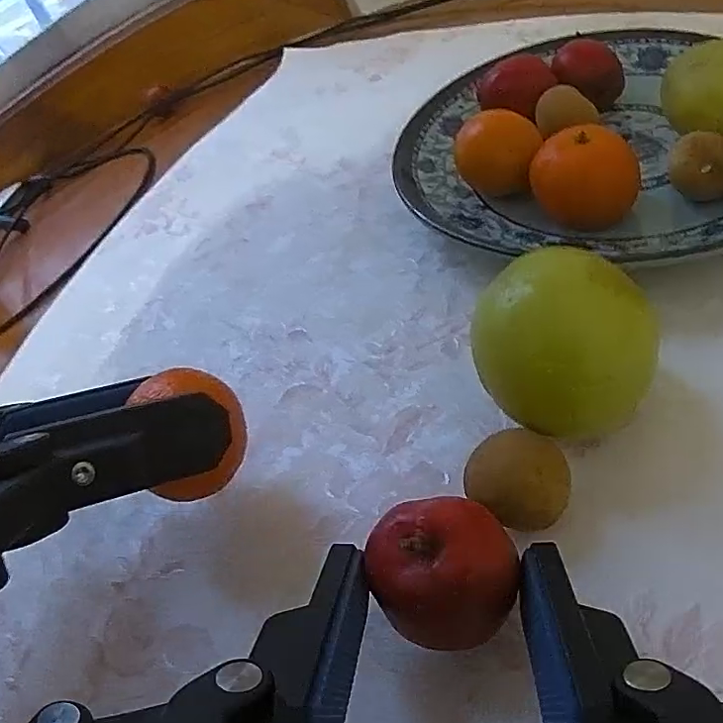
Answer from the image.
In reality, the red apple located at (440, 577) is 2.9 cm wide.
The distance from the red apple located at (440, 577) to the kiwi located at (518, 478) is 3.4 cm.
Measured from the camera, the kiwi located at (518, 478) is 13.2 cm away.
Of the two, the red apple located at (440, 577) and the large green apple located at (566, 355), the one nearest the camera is the red apple.
